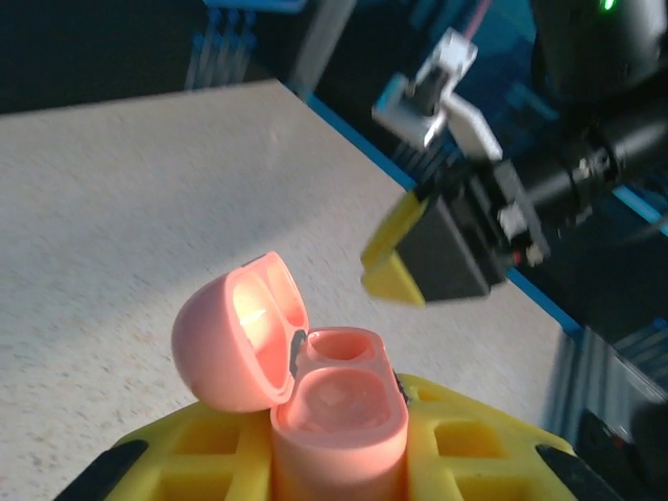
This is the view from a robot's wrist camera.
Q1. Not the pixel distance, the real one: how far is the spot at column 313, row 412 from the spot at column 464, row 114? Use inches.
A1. Roughly 7.9 inches in a straight line.

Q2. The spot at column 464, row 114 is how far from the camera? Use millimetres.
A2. Its depth is about 222 millimetres.

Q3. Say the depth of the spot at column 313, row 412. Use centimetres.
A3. 6.7 centimetres from the camera.

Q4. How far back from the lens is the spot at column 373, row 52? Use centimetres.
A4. 76.1 centimetres from the camera.

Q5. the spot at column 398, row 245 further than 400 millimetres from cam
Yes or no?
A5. No

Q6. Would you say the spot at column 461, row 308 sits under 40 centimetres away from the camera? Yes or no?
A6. No

